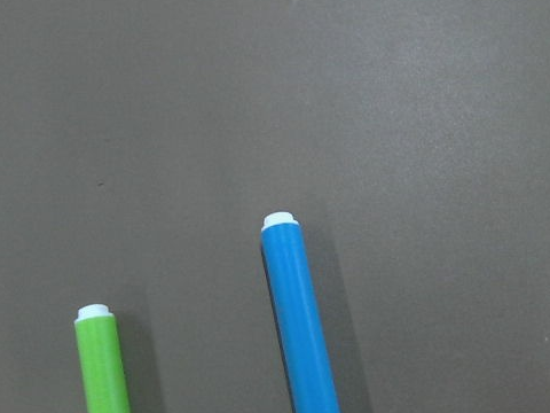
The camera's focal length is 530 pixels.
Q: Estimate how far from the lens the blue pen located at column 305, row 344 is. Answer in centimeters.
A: 19.2 cm
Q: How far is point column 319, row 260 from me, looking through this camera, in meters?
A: 0.214 m
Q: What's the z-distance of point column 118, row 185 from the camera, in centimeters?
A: 23.7 cm
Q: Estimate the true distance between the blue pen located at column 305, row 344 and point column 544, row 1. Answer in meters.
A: 0.180 m
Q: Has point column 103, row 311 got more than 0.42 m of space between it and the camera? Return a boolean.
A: false
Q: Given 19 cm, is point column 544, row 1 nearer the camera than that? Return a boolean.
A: false
